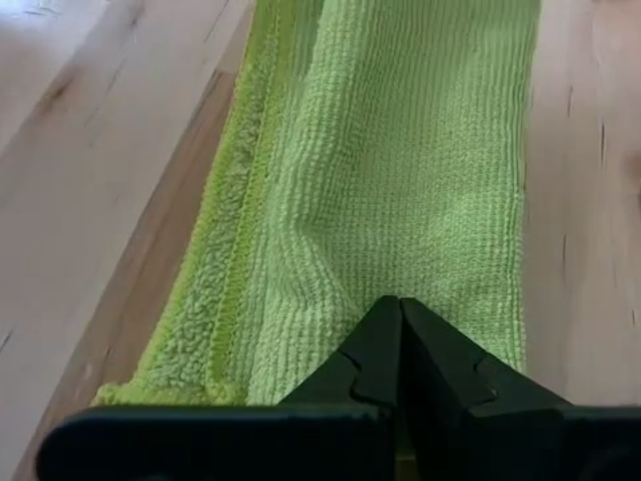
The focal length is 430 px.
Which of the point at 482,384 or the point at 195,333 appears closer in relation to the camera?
the point at 482,384

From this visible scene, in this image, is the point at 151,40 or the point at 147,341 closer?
the point at 147,341

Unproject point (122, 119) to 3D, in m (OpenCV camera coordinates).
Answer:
(-0.054, -0.033, 0.125)

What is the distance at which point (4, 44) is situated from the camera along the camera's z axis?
5.29 inches

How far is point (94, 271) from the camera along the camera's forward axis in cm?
10.7

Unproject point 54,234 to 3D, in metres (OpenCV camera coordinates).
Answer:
(-0.064, -0.001, 0.110)

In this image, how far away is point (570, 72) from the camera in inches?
5.41

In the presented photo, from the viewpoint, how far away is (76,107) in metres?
0.126

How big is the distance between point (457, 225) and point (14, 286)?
0.346 feet

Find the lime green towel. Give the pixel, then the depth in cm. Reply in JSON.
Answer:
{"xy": [389, 174], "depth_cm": 11.7}

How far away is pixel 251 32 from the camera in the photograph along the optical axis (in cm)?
13.3

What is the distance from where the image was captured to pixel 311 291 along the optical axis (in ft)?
0.325

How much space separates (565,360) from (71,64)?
0.514 feet

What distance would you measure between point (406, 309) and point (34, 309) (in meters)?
0.083

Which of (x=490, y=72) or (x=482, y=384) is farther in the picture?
(x=490, y=72)

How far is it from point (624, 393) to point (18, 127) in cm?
16.9

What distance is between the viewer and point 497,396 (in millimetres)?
57

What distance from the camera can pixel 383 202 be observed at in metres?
0.113
